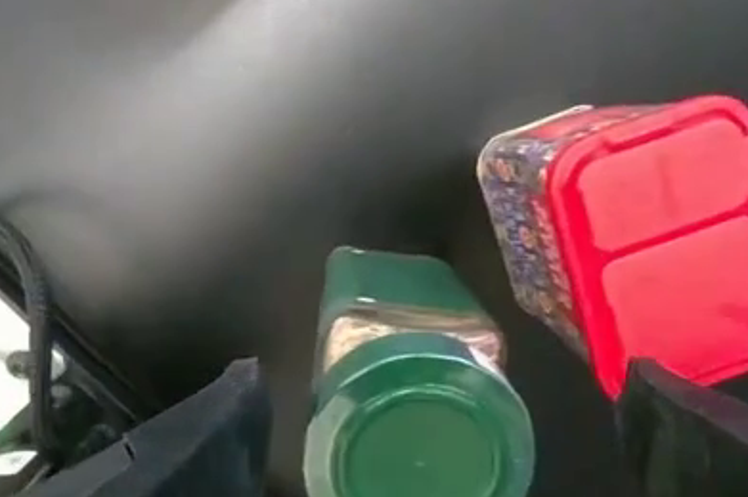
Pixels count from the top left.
### How far do the fingertips need to slide left or right to match up with the green-lidded jar near (416, 436), in mm? Use a full sentence.
The left/right displacement of the green-lidded jar near (416, 436) relative to the tool tip is 5 millimetres left.

### Gripper aimed at the red packet near (653, 249), within 24 millimetres? Reply YES or NO.
NO

### how much further forward from the jaw tips to the red packet near (653, 249)
In mm, please. Use a full sentence.
Looking down the gripper's axis, the fingertips are behind the red packet near (653, 249) by 39 millimetres.

